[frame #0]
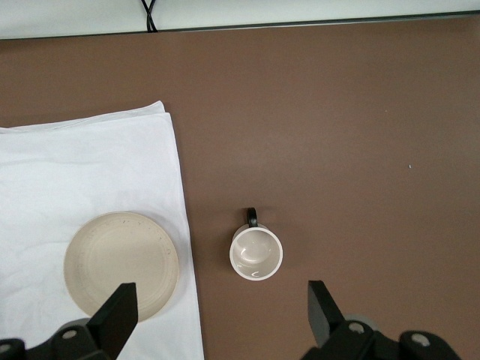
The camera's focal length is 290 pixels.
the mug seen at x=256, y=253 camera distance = 60.0 centimetres
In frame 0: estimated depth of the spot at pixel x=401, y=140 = 61.1 centimetres
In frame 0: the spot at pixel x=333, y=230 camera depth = 60.8 centimetres
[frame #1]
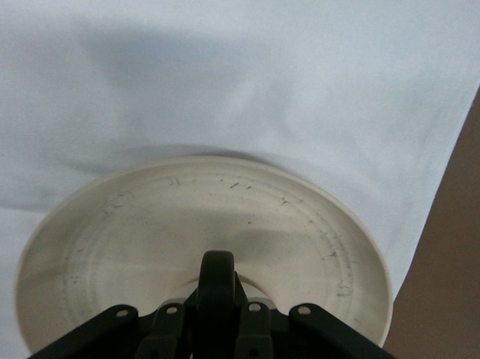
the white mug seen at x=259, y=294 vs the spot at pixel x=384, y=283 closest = the white mug seen at x=259, y=294
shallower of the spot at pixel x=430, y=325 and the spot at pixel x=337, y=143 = the spot at pixel x=337, y=143
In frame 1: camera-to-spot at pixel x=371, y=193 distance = 17.6 centimetres
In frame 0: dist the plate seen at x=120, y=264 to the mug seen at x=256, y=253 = 27.6 centimetres
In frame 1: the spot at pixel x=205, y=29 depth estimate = 14.1 centimetres
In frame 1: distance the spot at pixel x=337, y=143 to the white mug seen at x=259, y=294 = 9.3 centimetres
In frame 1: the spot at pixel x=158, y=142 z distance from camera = 16.0 centimetres
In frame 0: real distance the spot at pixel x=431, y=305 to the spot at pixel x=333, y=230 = 26.9 centimetres
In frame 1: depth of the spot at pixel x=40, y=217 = 17.4 centimetres
